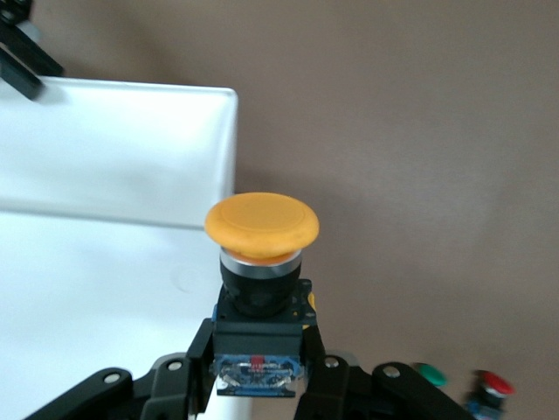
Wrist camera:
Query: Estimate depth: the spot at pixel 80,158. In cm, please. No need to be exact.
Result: 27 cm
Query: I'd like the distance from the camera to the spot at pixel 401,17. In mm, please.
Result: 442 mm
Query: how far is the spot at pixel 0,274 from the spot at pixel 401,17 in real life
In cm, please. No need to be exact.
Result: 52 cm
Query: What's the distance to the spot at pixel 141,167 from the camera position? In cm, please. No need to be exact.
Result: 27 cm
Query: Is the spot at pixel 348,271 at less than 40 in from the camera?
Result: Yes
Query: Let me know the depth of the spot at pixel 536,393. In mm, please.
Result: 506 mm
